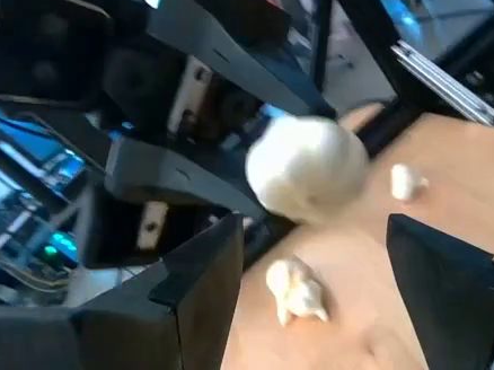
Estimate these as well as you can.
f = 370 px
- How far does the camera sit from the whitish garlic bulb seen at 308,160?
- 3.9 inches
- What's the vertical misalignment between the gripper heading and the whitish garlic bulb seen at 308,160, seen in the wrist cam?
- 0.9 inches up
